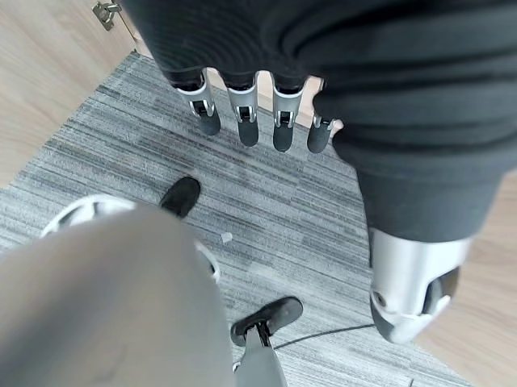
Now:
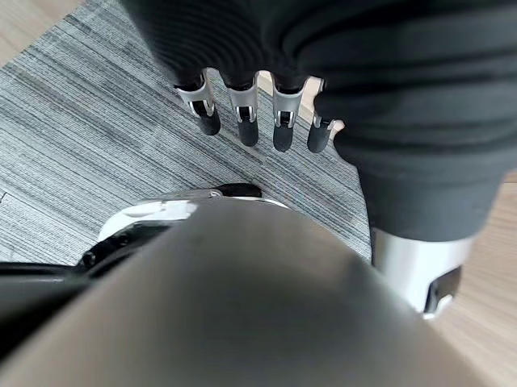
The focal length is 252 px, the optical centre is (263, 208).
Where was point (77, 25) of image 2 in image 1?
[107, 92]
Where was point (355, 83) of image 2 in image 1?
on the gripper
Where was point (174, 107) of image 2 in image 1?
[207, 149]
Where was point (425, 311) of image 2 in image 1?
on the gripper
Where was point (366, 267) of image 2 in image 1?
on the gripper
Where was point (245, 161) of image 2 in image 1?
[280, 186]
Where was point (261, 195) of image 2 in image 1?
hidden
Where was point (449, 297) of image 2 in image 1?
on the gripper
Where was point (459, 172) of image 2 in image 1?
on the gripper
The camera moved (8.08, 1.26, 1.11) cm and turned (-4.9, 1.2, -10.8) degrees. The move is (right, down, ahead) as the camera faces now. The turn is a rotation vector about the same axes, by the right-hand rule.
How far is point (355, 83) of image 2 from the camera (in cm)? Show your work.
Same point in image 1: it moves with the camera, so can't triangulate
Estimated depth ≈ 5.1 cm
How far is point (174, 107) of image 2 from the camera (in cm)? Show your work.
Same point in image 1: (207, 149)
Lens distortion: small
Corrected for the turn = (207, 149) rotated by (4.9, -1.2, 10.8) degrees = (214, 115)
Parallax in x = 214 - 174 = 40 px
Pixels from centre = 214 - 263 = -49 px
Depth = (focal length * move right - pixels from centre * move ahead) / parallax = (252 * 8.08 - (-49) * 1.11) / 40 = (2036.16 - (-54.39)) / 40 = 2090.55 / 40 = 52.3 cm
